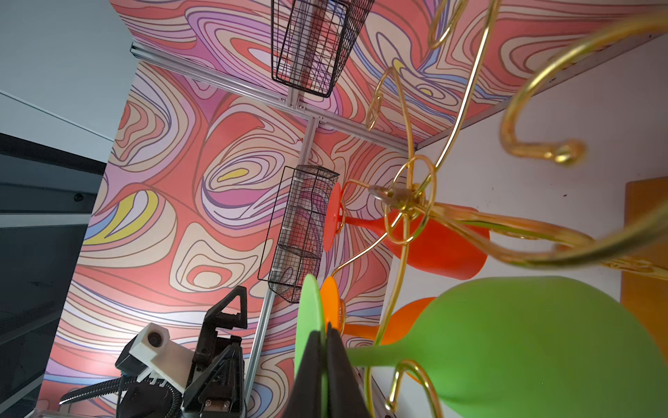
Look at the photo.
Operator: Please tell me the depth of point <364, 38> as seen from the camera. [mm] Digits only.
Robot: 482
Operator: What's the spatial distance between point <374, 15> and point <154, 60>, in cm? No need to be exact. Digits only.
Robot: 68
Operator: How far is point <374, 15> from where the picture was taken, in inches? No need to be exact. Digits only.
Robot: 17
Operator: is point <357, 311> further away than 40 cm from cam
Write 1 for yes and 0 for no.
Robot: 1
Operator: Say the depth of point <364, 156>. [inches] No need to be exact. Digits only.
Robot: 33
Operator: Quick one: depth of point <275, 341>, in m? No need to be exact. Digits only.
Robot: 0.77
